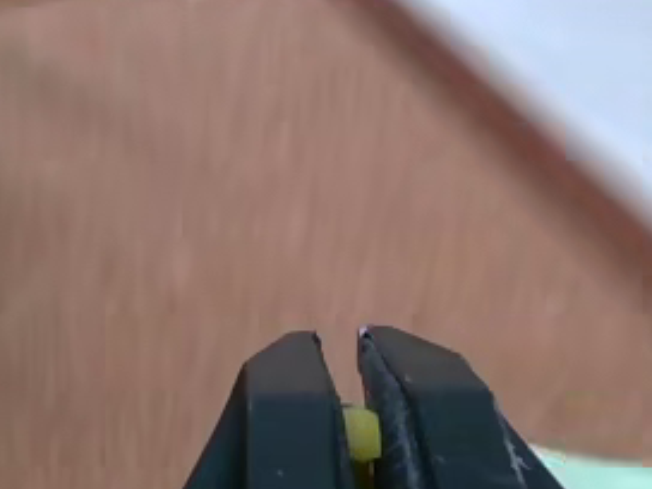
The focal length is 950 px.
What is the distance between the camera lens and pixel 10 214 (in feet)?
0.696

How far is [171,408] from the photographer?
171 millimetres

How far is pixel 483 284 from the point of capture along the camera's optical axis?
0.652ft

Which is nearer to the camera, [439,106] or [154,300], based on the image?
[154,300]

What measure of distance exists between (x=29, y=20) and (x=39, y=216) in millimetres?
98

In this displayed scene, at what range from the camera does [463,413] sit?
76 mm

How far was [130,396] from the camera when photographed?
0.566ft

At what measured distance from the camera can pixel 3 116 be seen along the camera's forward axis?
243 millimetres

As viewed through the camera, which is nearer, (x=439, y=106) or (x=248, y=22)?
(x=439, y=106)

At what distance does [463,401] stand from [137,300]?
0.124m

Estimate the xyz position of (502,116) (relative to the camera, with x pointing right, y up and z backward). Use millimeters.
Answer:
(44, 32, -245)

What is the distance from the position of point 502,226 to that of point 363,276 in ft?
0.117

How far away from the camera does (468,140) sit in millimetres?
239

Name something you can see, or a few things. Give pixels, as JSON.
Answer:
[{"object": "tiny yellow pushpin", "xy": [355, 437]}]

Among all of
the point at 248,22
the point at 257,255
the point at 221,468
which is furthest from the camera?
the point at 248,22

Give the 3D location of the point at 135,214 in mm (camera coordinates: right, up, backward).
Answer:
(-43, 7, -213)

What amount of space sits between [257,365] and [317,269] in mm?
118

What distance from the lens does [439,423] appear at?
0.247ft
